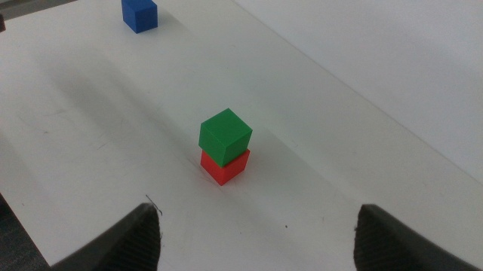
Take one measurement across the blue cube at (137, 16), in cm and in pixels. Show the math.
Actual size ≈ 6.7 cm
Edges: (123, 16), (157, 16)
Size in pixels = 157 - 123 = 34 px
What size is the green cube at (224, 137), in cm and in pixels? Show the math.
Actual size ≈ 6.8 cm
Edges: (207, 120), (241, 153)
Size in pixels = √((241 - 207)² + (153 - 120)²) = 47 px
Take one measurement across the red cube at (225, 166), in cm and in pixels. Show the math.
Actual size ≈ 6.2 cm
Edges: (204, 168), (244, 166)
Size in pixels = √((244 - 204)² + (168 - 166)²) = 40 px
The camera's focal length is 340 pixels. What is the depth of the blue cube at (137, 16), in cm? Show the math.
Distance from the camera = focal length × actual size / size in pixels = 340 × 6.7 / 34 = 67.0 cm
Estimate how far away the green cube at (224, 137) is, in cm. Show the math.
Distance from the camera = focal length × actual size / size in pixels = 340 × 6.8 / 47 = 49.2 cm
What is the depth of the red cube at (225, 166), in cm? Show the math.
Distance from the camera = focal length × actual size / size in pixels = 340 × 6.2 / 40 = 52.7 cm
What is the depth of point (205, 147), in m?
0.479
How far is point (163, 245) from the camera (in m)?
0.441
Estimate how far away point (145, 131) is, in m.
0.549
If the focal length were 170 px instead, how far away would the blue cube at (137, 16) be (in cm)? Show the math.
Distance from the camera = focal length × actual size / size in pixels = 170 × 6.7 / 34 = 33.5 cm
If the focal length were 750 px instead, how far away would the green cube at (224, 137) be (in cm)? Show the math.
Distance from the camera = focal length × actual size / size in pixels = 750 × 6.8 / 47 = 108.5 cm
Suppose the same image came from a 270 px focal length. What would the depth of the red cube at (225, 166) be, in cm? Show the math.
Distance from the camera = focal length × actual size / size in pixels = 270 × 6.2 / 40 = 41.9 cm
